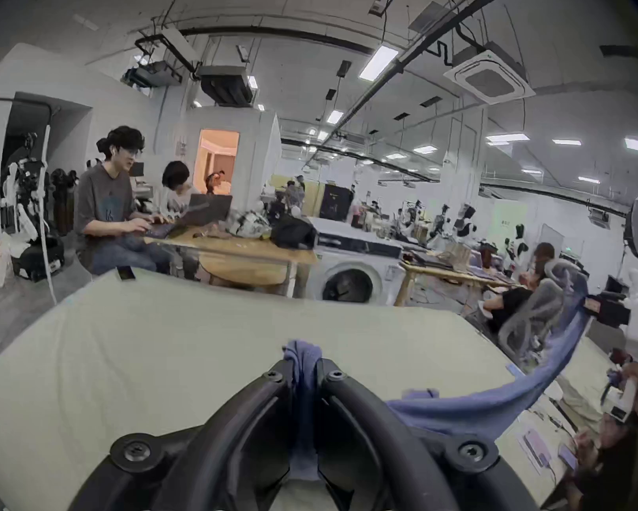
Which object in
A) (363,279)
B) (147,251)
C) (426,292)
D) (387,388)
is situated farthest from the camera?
(426,292)

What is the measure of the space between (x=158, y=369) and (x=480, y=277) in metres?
2.174

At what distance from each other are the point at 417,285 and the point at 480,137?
5580 mm

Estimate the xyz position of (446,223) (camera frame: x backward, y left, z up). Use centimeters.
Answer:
(-488.0, -308.0, 79.1)

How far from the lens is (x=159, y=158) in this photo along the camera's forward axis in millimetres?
4308

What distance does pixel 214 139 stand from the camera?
522.5cm

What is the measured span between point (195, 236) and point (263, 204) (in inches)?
58.38

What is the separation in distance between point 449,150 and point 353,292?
21.722 feet

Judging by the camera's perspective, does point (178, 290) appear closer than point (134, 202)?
Yes

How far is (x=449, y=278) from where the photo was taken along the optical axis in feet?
5.085

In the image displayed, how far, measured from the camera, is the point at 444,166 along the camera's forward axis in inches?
236.59

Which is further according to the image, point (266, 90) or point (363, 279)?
point (266, 90)

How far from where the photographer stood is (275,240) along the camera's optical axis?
124.0 centimetres

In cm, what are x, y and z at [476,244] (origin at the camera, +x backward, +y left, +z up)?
(-391.0, -322.6, 25.5)

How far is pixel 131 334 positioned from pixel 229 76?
5138mm

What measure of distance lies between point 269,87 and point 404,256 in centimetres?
785.0

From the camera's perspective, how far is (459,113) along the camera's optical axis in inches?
180.43

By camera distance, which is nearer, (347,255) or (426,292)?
(347,255)

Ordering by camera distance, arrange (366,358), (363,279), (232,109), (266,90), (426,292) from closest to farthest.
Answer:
(366,358) < (363,279) < (426,292) < (232,109) < (266,90)

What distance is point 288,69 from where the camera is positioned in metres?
5.452

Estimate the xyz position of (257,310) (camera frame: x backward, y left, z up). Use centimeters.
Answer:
(-87.0, 24.9, -22.3)

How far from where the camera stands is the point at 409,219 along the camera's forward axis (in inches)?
258.97

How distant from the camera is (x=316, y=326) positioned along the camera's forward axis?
2.789 ft
